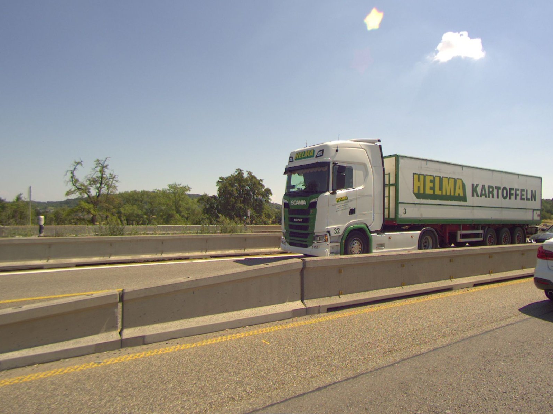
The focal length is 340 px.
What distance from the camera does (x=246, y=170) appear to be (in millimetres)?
65811

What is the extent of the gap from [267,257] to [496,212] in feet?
36.0

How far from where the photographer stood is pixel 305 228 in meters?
11.6

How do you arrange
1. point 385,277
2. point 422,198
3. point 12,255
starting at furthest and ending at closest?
point 422,198
point 12,255
point 385,277

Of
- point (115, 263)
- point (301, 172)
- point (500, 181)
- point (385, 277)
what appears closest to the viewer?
point (385, 277)

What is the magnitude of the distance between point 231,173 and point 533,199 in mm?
52086

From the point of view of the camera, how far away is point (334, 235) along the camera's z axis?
10593 mm

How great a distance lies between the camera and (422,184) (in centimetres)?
1259

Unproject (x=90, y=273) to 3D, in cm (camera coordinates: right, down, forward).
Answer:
(-473, 162, 872)

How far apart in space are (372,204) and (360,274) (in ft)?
19.4

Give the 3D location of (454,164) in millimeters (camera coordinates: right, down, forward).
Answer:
(7250, -1673, 13716)

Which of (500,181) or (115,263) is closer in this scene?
(115,263)

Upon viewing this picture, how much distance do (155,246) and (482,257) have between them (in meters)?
9.12

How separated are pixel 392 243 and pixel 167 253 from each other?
7.60m

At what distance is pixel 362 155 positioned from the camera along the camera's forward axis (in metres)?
11.0

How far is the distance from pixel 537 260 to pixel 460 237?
44.7 ft

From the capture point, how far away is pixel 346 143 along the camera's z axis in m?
10.8

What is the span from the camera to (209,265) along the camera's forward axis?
10.3 metres

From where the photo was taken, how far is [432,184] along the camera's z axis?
510 inches

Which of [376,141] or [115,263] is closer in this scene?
[115,263]

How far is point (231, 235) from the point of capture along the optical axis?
40.3 ft

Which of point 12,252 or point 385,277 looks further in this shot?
point 12,252

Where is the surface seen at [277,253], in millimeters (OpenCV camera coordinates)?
(37, 1713, 13031)
